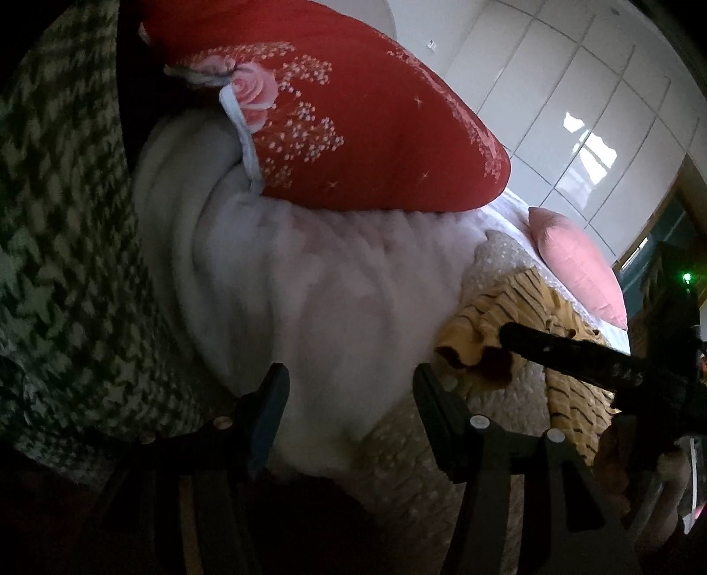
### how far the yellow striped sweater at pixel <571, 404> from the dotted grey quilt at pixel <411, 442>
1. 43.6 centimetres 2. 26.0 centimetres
2

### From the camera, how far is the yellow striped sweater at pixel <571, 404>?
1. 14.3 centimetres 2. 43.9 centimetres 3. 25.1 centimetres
3

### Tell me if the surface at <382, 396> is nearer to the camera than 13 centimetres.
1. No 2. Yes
1

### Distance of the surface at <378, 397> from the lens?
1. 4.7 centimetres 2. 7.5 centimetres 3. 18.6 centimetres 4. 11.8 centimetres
3

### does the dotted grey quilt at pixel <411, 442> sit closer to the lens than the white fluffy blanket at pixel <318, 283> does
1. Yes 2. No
1

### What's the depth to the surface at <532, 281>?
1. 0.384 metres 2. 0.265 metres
1

